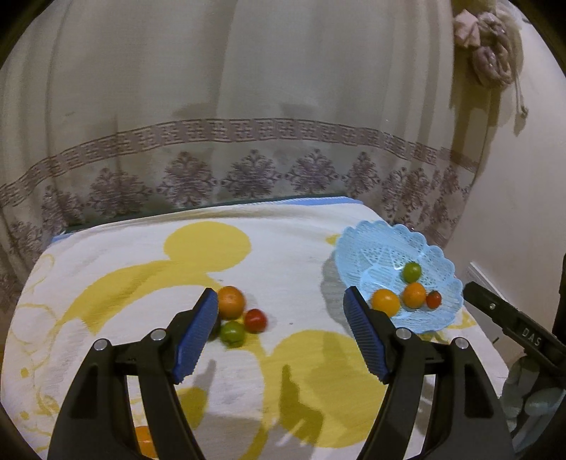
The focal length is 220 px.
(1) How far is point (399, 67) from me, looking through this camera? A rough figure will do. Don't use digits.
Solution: Thirty-seven centimetres
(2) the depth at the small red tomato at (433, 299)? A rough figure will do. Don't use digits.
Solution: Twenty-four centimetres
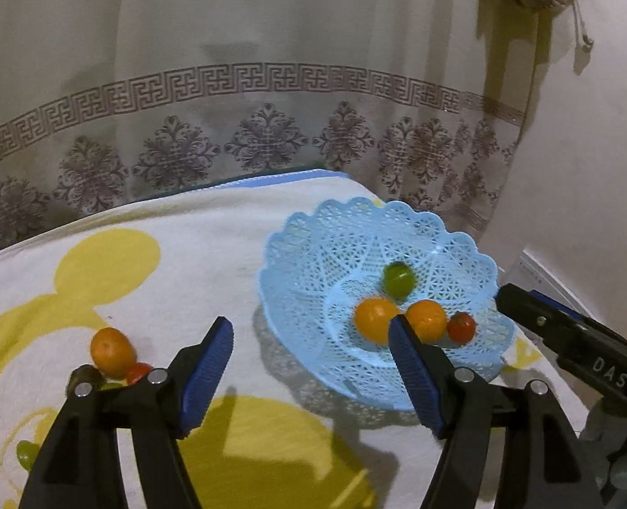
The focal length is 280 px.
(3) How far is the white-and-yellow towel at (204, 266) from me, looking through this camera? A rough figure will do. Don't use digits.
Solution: Twenty-seven centimetres
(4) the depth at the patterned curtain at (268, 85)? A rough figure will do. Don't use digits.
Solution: Thirty-seven centimetres
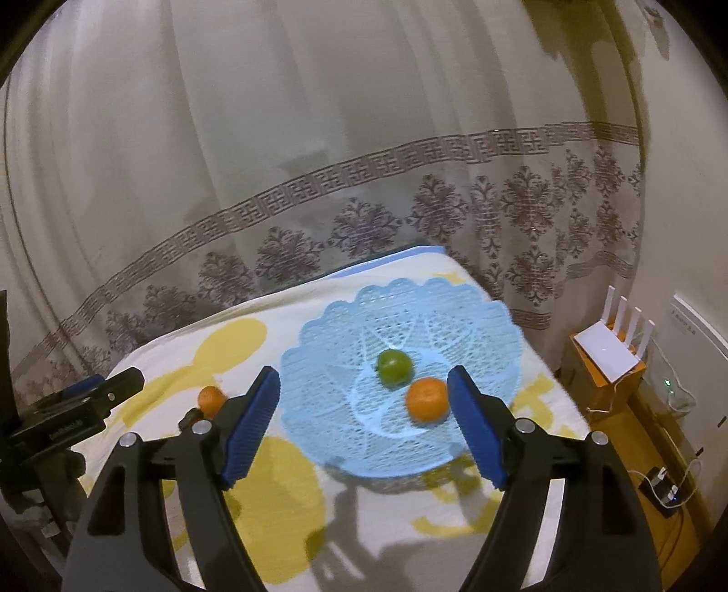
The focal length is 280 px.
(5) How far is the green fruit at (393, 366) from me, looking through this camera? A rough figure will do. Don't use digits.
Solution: Twenty-four centimetres
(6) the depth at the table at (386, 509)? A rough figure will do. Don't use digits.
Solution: Sixteen centimetres
